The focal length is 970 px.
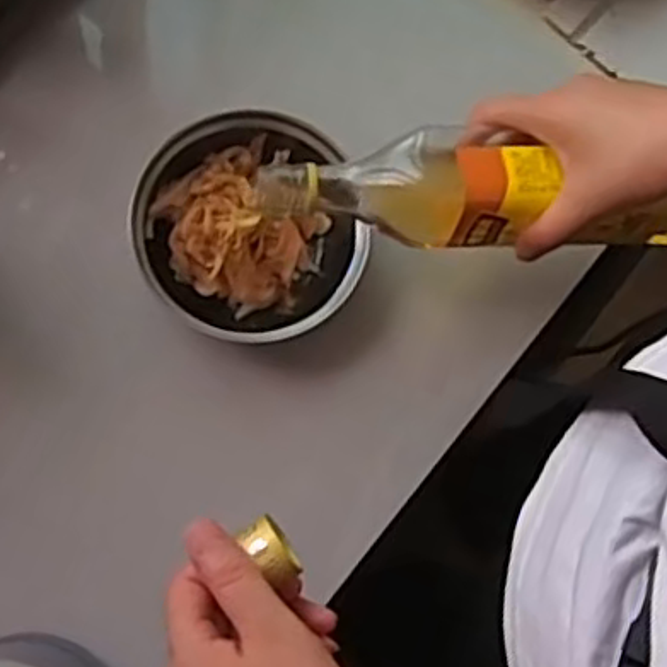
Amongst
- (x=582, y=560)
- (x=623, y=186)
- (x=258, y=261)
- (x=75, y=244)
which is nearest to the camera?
(x=582, y=560)

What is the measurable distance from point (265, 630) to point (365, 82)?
451 millimetres

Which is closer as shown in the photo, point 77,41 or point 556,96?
point 556,96

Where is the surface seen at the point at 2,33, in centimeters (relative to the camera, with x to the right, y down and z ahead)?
(-22.3, -20.3, 62.6)

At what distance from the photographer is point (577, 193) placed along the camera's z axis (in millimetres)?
514

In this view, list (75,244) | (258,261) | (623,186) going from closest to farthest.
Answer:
(623,186) → (258,261) → (75,244)

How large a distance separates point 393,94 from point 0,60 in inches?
11.01

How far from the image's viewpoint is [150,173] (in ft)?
1.885

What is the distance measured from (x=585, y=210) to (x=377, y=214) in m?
0.109

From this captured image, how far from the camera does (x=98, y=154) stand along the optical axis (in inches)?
26.15

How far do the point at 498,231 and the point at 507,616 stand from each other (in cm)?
21.4

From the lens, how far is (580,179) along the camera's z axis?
0.511 metres

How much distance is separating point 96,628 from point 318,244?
28.7 centimetres

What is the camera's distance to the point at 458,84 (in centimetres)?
70.3

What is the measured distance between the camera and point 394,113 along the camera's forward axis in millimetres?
710

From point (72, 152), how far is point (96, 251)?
7.1 cm

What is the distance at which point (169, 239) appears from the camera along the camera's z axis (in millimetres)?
597

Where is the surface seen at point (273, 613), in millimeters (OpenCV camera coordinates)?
(-24, 110, 382)

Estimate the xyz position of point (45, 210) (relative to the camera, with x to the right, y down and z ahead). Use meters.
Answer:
(-0.199, -0.085, 0.645)

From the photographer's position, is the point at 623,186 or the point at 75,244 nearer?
the point at 623,186

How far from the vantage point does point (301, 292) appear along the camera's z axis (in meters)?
0.617

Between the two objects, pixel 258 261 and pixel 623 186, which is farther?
pixel 258 261

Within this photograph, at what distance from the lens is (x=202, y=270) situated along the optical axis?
585mm
